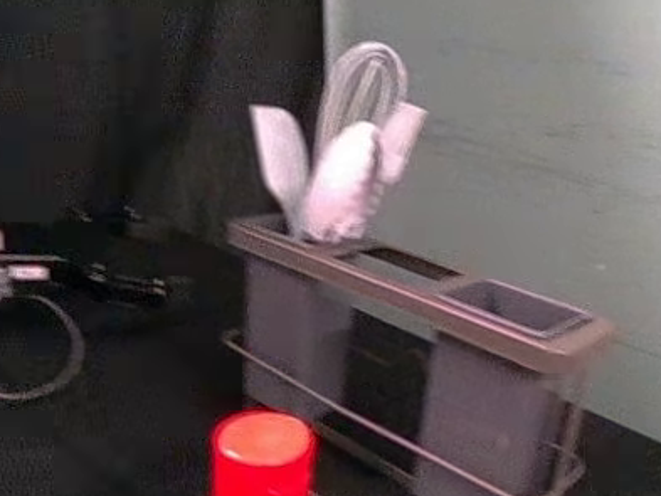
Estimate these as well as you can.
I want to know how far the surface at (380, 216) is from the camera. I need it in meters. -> 1.087 m
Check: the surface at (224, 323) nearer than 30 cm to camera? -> No
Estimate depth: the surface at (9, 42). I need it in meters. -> 0.823 m
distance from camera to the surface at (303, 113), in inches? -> 41.8 in
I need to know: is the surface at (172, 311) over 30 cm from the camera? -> Yes
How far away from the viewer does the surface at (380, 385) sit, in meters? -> 0.553 m
